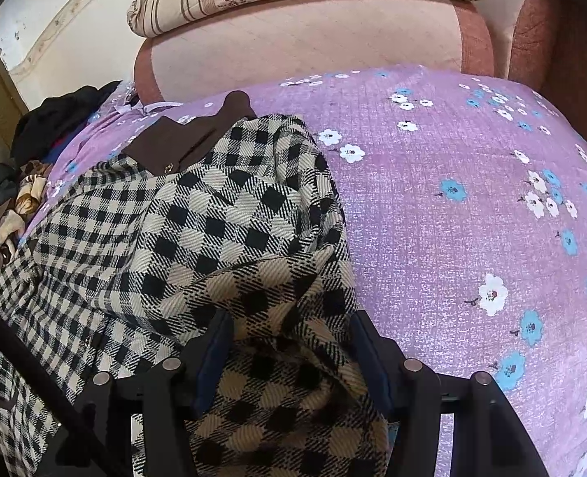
Prompt: dist the surface at (295,457) to the surface at (320,358)? [cm] Tell me briefly.
Response: I'd say 5.4 centimetres.

Prompt: What's the distance from my viewpoint to the surface at (351,48)? [cm] Tell me briefly.
Response: That's 35.4 centimetres.

Prompt: Find the pink padded headboard and give the pixel.
Response: (303,43)

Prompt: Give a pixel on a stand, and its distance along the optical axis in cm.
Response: The camera can't see the stand from here.

Prompt: Where in the image can you see the checked garment?
Response: (221,228)

